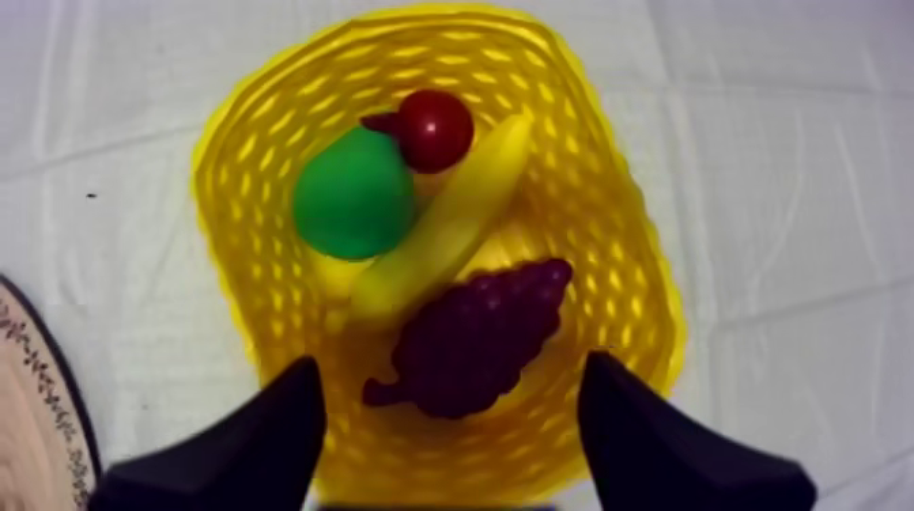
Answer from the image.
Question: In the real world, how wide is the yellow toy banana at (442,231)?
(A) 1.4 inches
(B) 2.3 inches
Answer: A

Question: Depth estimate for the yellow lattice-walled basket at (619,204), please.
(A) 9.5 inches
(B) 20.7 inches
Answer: A

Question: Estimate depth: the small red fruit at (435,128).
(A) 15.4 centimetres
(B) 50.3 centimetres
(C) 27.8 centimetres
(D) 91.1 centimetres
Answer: C

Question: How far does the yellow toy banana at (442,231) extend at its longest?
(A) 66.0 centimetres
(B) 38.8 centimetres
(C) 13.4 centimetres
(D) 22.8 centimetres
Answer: C

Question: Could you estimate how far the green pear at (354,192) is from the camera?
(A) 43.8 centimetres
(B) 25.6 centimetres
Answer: B

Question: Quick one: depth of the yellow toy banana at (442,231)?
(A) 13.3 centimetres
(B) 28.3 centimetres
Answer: B

